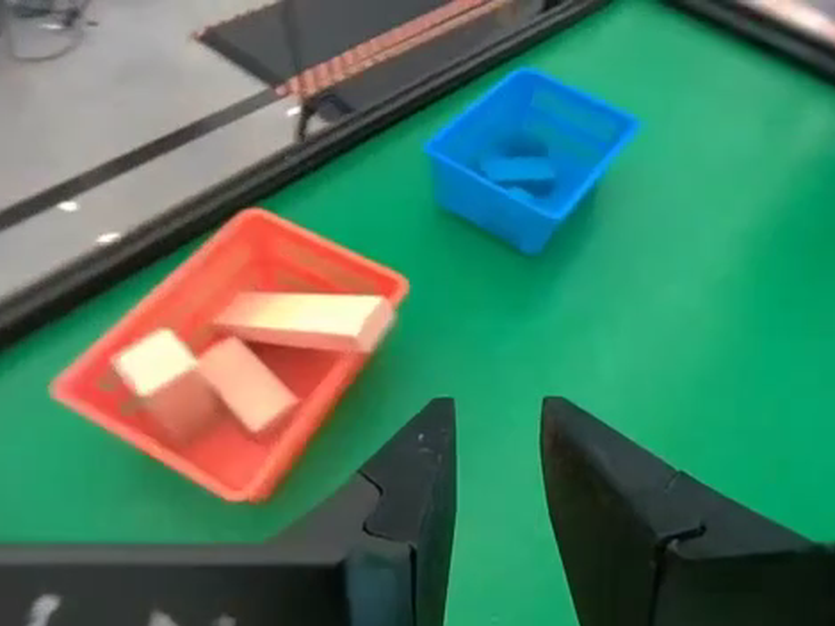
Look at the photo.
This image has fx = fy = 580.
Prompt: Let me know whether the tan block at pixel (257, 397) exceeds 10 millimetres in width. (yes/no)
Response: yes

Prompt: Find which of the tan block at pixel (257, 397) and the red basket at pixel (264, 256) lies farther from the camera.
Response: the red basket

